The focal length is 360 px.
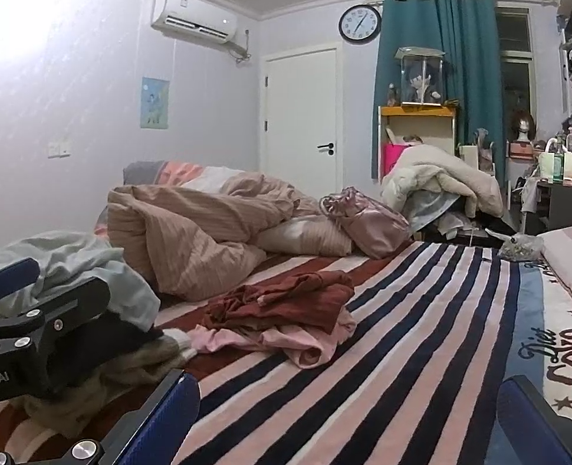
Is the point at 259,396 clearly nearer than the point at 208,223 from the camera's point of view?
Yes

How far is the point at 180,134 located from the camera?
2.950 meters

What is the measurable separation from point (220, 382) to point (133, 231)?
0.404 metres

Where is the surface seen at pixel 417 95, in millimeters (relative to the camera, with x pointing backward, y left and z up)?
(-2706, -1037, 1153)

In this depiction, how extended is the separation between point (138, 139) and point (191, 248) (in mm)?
2127

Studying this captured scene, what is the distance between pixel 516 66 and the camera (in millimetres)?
2428

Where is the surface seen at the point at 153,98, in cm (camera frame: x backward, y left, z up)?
(-265.9, 109.1, 108.5)

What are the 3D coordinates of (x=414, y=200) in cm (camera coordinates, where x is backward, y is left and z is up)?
(-185.9, -68.4, 18.2)

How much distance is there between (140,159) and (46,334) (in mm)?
2771

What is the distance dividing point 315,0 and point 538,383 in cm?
382.5

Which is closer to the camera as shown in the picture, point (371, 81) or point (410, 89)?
point (410, 89)

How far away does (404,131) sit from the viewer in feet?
9.371

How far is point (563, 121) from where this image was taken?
7.047 feet

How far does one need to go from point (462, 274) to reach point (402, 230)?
0.272m

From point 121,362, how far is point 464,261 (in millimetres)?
1065

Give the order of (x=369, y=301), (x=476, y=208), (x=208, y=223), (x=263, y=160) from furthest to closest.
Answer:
(x=263, y=160), (x=476, y=208), (x=208, y=223), (x=369, y=301)

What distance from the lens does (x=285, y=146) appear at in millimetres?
3684

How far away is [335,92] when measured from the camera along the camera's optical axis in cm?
329.8

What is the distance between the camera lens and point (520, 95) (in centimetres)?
246.0

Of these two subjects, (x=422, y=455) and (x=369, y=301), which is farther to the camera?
(x=369, y=301)

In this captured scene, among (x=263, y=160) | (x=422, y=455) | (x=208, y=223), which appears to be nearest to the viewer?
(x=422, y=455)

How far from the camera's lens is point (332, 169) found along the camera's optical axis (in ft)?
11.272

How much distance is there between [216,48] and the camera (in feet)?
10.355
